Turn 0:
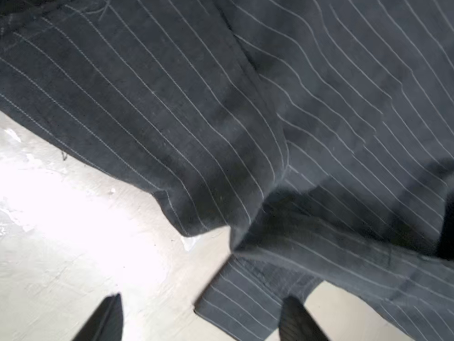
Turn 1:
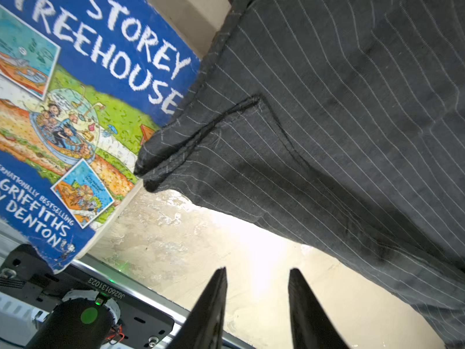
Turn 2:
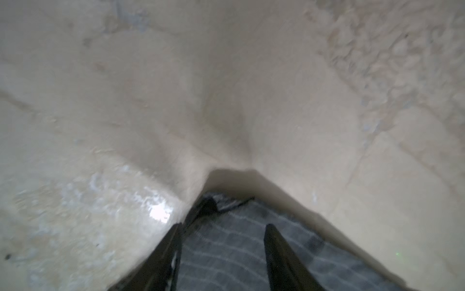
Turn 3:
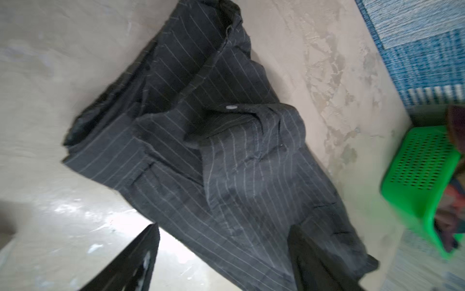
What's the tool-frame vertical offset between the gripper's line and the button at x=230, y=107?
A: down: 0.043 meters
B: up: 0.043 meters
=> B: up: 0.043 meters
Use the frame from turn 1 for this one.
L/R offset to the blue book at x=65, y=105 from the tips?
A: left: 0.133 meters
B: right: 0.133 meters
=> A: left: 0.133 meters
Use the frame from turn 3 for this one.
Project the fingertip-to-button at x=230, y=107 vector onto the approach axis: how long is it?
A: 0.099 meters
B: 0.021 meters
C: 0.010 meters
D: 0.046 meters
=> A: 0.099 meters
